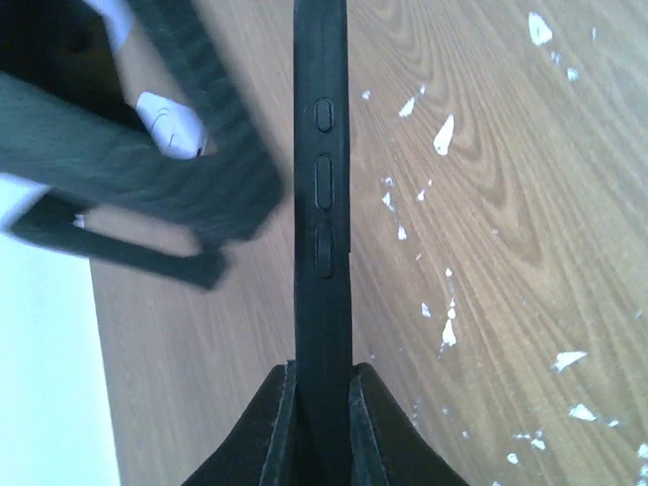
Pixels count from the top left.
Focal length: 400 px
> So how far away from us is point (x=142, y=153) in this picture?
Estimated at 6.0 centimeters.
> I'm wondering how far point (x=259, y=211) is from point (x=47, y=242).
About 11.1 centimeters, straight-line.
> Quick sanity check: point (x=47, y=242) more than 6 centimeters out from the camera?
yes
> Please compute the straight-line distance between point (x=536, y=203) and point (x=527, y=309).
I get 5.5 centimeters.
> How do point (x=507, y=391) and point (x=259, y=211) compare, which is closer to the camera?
Point (x=259, y=211) is in front.
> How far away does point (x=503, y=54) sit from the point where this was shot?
21.9 centimeters or so.
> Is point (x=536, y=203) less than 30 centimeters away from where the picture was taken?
yes
